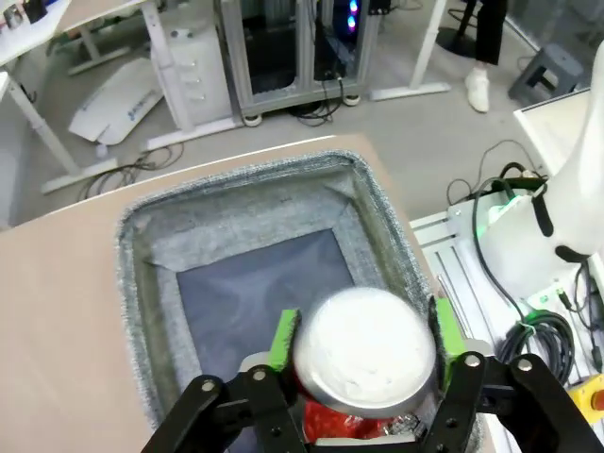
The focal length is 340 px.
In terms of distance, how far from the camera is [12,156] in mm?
1379

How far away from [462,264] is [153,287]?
427mm

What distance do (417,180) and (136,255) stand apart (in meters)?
1.36

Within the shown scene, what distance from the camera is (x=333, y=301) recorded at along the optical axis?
0.346 feet

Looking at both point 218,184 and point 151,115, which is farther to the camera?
point 151,115

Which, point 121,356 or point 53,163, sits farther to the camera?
point 53,163

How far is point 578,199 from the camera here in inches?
11.23

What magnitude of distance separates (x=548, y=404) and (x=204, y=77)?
5.105ft

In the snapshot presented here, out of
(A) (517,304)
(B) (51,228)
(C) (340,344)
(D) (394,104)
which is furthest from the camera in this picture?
(D) (394,104)

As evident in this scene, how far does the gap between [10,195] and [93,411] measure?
1.77 meters

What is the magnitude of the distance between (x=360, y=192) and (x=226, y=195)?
0.12 m

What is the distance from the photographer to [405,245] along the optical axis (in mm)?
257

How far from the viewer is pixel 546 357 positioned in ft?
1.35

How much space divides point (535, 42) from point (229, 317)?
9.762 feet

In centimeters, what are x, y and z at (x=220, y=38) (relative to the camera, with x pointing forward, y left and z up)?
(128.0, 35.0, 83.0)

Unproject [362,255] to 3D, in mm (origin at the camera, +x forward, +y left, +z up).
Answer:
(326, -59, -23)

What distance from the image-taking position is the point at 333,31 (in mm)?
1540

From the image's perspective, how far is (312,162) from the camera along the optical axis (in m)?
0.30

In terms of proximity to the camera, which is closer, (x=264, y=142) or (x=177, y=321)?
(x=177, y=321)

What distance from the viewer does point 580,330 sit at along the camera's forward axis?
0.43 meters

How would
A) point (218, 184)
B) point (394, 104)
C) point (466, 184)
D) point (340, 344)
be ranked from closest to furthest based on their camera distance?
point (340, 344)
point (218, 184)
point (466, 184)
point (394, 104)

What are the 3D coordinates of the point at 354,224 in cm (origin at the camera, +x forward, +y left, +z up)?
(33.6, -5.2, 0.7)

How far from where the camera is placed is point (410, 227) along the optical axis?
1.160 feet
